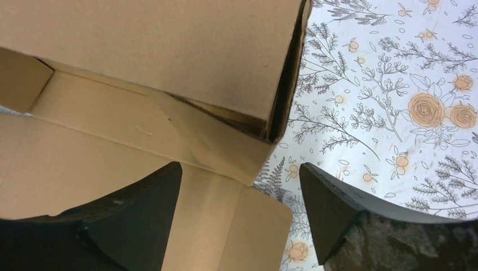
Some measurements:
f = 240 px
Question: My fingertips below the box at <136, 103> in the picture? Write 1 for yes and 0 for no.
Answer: 1

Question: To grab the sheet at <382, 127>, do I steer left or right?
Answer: right

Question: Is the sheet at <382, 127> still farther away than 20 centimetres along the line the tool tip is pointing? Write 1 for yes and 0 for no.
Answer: 0

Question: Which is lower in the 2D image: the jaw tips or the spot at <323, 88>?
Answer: the jaw tips

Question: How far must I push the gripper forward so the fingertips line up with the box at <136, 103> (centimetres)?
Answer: 12.6

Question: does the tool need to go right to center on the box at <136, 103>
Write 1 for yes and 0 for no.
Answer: 0

